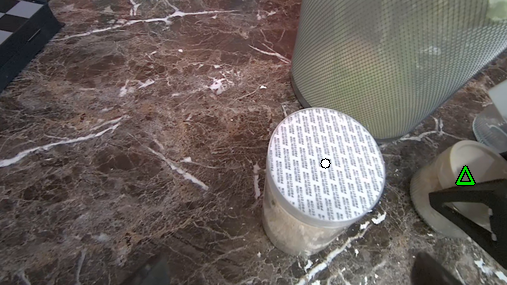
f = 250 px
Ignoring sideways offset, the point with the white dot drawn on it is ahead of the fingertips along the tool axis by 7.7 cm.
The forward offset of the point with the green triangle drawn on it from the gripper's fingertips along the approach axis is 13.0 cm.
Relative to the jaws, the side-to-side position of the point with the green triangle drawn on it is 17.1 cm right.
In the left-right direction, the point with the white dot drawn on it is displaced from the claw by 2.5 cm right.
